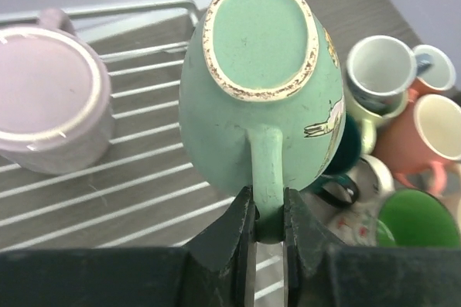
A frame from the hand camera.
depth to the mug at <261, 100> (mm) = 112
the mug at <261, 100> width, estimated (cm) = 7.3
